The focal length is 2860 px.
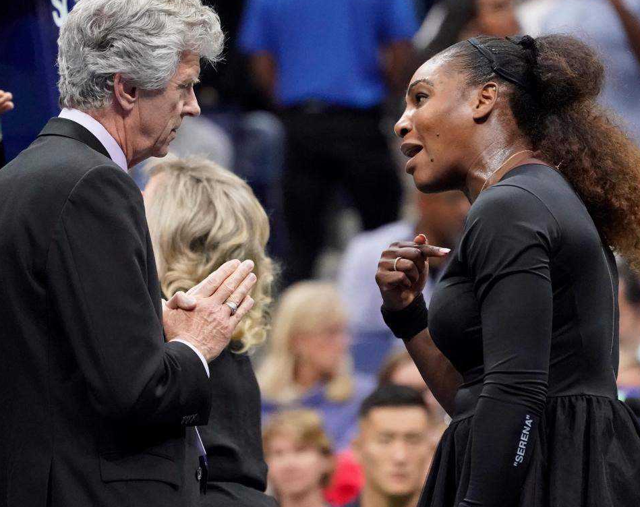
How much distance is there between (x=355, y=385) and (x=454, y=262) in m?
7.61

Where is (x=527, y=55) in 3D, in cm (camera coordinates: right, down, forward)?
(45, -43, 621)

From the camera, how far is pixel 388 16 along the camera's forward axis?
1568 centimetres

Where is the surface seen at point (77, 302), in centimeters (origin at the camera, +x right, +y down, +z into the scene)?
(-45, 9, 527)

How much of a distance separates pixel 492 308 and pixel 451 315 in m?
0.33

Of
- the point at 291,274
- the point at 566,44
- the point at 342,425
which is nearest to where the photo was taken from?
the point at 566,44

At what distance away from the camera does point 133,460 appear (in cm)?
543

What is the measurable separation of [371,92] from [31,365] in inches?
412

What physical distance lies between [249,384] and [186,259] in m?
0.34

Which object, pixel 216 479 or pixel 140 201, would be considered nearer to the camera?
pixel 140 201

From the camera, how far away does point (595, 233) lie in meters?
5.78

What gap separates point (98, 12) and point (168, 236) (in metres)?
1.48

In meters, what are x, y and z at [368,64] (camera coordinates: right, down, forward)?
(0.27, -1.04, 15.80)

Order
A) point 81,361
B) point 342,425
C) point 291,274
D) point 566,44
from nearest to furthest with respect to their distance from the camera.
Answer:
point 81,361
point 566,44
point 342,425
point 291,274

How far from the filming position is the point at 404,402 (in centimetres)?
997

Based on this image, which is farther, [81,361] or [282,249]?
[282,249]

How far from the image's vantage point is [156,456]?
18.0 feet

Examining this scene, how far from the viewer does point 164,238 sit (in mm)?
7095

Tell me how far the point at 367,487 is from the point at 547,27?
4620 millimetres

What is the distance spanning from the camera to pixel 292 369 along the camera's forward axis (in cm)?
1342

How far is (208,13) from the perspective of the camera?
6.01 meters

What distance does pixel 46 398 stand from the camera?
5.37 meters

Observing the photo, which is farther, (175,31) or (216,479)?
(216,479)
